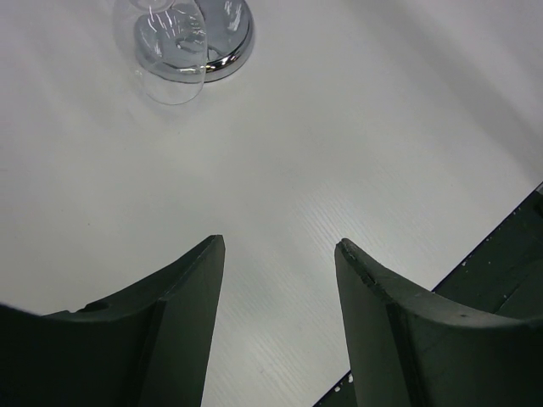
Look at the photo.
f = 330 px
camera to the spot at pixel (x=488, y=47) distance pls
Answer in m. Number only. 0.467
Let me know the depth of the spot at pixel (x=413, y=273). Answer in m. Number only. 0.369
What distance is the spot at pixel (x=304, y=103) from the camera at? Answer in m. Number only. 0.402
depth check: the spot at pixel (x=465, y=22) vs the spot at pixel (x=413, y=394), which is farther spot at pixel (x=465, y=22)
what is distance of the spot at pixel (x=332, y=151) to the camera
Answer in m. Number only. 0.392
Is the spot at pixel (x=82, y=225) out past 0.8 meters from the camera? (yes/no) no
